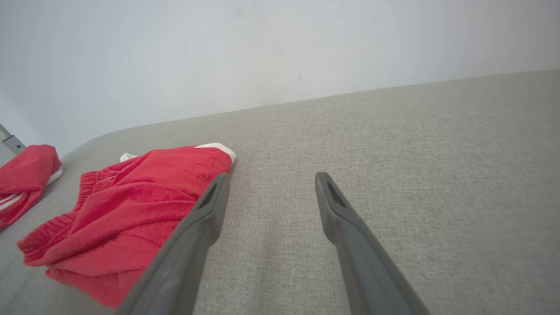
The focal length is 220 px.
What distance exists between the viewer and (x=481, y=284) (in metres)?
0.12

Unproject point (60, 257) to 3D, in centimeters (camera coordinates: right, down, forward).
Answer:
(-16.1, 6.0, 14.8)

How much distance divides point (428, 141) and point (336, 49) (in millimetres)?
378

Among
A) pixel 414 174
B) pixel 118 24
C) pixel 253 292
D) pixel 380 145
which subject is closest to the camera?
pixel 253 292

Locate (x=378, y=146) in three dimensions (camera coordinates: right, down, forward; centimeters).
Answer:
(10.2, -2.9, 22.7)

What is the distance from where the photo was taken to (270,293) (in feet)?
0.47

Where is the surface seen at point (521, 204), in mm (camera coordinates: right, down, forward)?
(172, 21, 146)

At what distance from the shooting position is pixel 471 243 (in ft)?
0.45

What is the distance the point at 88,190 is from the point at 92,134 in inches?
31.21

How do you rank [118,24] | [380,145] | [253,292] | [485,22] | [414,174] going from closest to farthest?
[253,292] → [414,174] → [380,145] → [485,22] → [118,24]

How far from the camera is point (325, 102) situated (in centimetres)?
36.3

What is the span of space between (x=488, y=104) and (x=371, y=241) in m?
0.30

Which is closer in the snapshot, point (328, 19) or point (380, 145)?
point (380, 145)

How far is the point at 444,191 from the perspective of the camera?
0.552 ft

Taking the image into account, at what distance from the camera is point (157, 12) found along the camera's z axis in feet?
1.68

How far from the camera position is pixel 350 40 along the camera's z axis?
47.8cm

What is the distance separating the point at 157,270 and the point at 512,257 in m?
0.19

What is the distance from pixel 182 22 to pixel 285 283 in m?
0.63

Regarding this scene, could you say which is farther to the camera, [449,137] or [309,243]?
[449,137]

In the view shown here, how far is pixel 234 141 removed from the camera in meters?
0.31

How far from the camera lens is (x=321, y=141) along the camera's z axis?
0.847ft

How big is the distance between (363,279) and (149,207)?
0.15 m
